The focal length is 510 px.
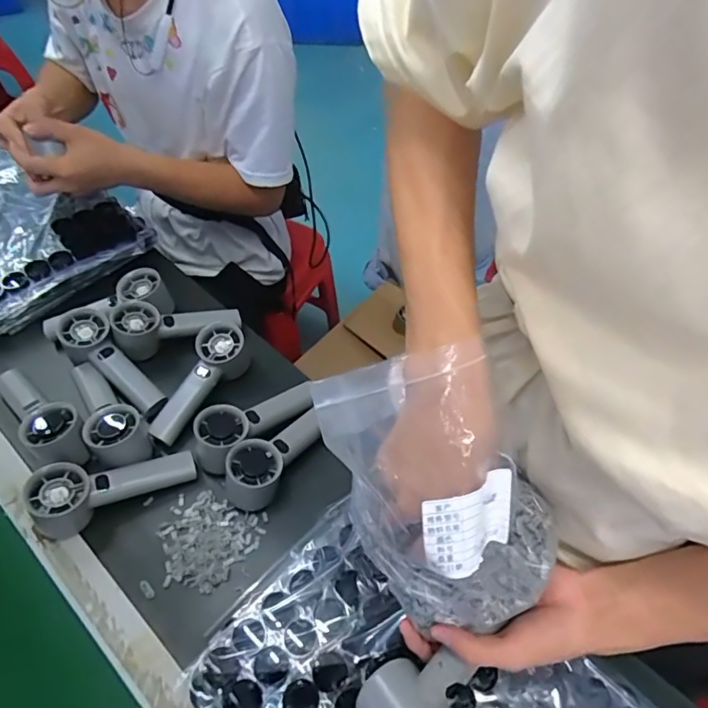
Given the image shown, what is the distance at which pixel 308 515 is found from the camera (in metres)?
0.562

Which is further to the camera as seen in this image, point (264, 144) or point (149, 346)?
point (264, 144)

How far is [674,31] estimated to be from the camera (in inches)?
6.44

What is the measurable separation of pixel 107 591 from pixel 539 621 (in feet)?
1.287

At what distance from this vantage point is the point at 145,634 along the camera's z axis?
18.79 inches

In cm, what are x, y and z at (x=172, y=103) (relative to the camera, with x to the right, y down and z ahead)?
(-26.5, -36.5, 74.8)

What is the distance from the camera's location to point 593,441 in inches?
11.69

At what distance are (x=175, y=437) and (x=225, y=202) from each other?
416 millimetres

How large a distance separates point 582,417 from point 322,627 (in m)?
0.308

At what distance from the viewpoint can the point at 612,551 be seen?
363 millimetres

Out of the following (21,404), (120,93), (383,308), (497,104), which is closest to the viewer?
(497,104)

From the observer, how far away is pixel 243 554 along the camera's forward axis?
20.67 inches

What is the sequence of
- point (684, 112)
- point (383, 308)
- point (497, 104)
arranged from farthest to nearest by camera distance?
point (383, 308) > point (497, 104) > point (684, 112)

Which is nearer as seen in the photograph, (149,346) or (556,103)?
(556,103)

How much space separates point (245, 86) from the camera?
68.1 cm

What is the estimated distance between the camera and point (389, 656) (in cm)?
44.0

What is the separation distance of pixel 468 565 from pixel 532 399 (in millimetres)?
126

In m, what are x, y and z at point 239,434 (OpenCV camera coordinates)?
(-0.125, 0.088, 0.560)

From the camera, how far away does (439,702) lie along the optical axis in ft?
1.143

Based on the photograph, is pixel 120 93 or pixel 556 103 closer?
pixel 556 103

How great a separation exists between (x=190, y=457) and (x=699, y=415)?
483mm

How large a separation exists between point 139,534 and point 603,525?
17.29 inches

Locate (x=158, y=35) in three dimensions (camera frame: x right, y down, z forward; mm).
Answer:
(-259, -422, 678)
